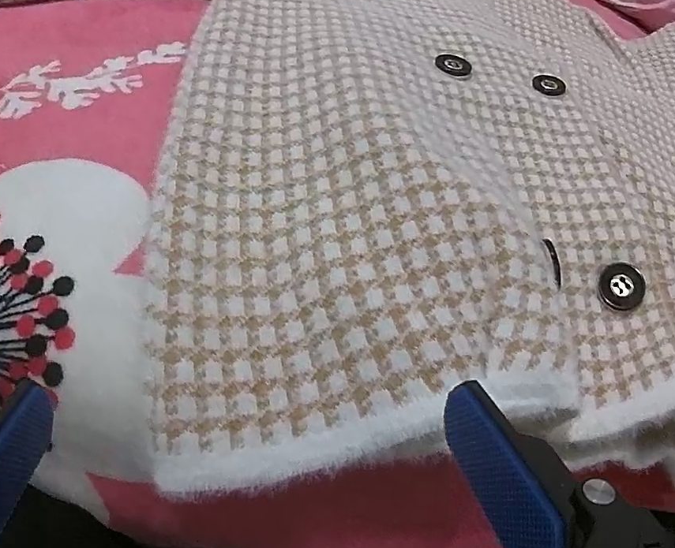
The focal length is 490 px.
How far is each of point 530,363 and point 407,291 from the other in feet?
0.192

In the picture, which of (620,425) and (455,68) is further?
(455,68)

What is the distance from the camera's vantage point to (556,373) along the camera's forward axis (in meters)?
0.173

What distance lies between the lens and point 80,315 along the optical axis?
18.7 cm

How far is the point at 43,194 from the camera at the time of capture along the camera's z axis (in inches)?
8.41

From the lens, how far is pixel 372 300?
19.8cm

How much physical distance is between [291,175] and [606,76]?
1.169 feet

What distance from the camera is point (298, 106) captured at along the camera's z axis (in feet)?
0.851

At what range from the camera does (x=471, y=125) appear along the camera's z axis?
27.5 centimetres

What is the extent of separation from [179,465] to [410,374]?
9.2 cm

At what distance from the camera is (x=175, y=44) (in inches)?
12.05

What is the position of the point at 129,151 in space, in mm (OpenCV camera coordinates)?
(-112, -67, 241)

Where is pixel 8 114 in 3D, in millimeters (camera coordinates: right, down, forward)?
(-203, -101, 242)

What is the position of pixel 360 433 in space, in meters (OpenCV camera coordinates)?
(0.010, 0.057, 0.170)

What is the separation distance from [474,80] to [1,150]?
1.014 feet

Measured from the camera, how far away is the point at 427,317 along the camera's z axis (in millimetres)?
191

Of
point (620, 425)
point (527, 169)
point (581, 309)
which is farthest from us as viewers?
point (527, 169)

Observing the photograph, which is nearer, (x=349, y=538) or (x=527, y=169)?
(x=349, y=538)

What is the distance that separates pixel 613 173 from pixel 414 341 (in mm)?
183

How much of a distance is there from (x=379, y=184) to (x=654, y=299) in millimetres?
161

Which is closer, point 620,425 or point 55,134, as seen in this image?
point 620,425

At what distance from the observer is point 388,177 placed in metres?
0.228

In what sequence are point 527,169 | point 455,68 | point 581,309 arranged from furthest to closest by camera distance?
point 455,68 > point 527,169 > point 581,309
